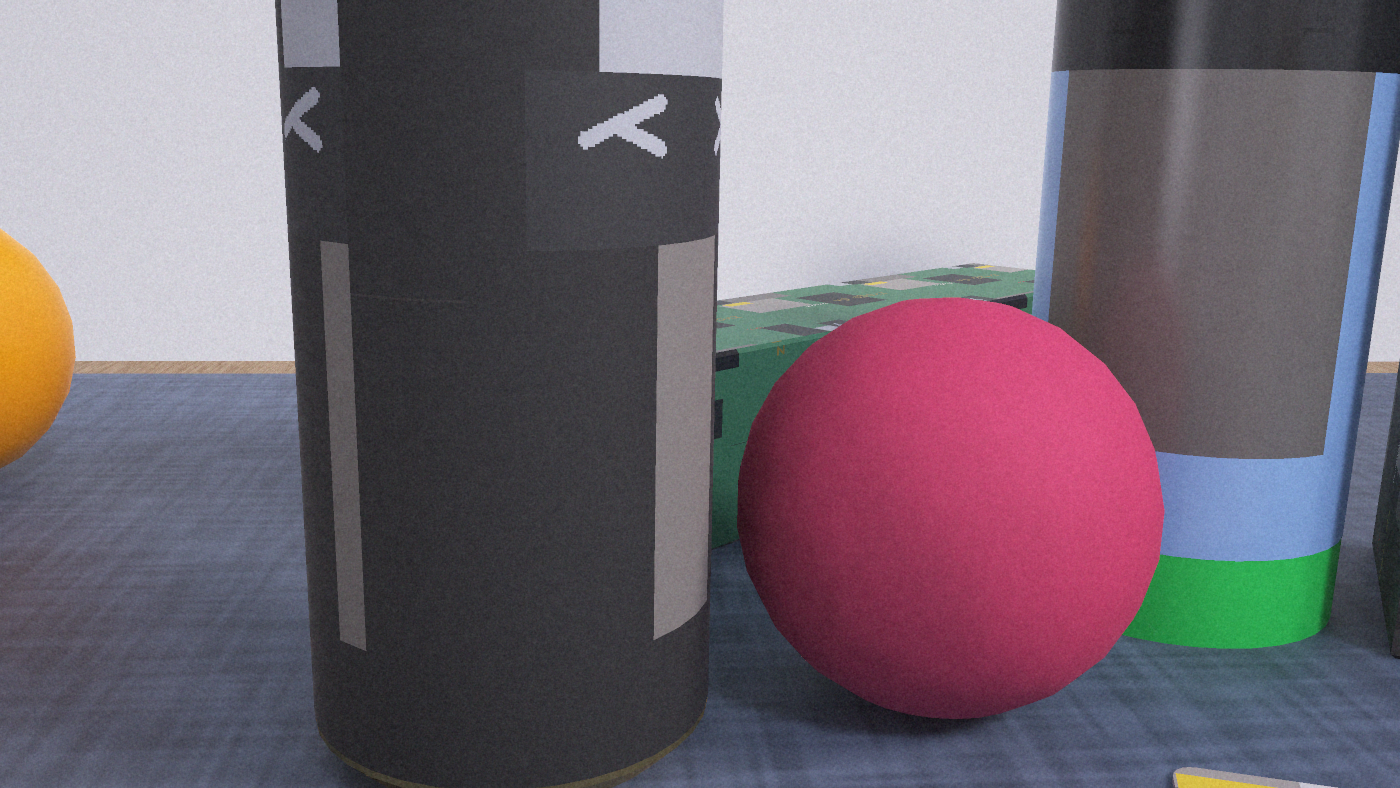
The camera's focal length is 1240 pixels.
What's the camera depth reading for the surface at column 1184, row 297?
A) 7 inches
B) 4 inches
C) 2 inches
A)
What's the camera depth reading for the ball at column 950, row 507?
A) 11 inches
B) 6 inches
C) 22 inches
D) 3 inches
B)
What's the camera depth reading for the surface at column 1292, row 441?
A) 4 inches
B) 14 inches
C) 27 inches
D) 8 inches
D)
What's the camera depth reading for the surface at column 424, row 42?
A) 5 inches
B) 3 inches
A)
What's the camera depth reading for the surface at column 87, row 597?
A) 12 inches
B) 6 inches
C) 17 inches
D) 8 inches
D)
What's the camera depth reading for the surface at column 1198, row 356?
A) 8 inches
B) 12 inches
A)
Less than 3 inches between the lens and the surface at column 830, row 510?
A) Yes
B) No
B)
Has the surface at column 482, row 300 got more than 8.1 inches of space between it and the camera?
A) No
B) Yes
A)
